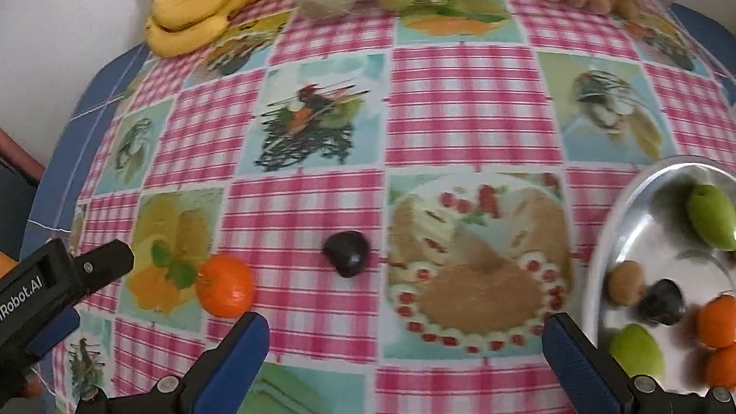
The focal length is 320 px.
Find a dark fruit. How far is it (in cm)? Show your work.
Position in the image: (345, 249)
Edges: (334, 234), (363, 270)
Size in the image = sqrt((363 - 334)^2 + (270 - 234)^2) = 46 px
Real size: about 2.5 cm
Depth = focal length * real size / size in the image = 320 * 2.5 / 46 = 17.4 cm
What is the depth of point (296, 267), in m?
0.194
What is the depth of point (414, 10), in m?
0.274
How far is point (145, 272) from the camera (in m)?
0.207
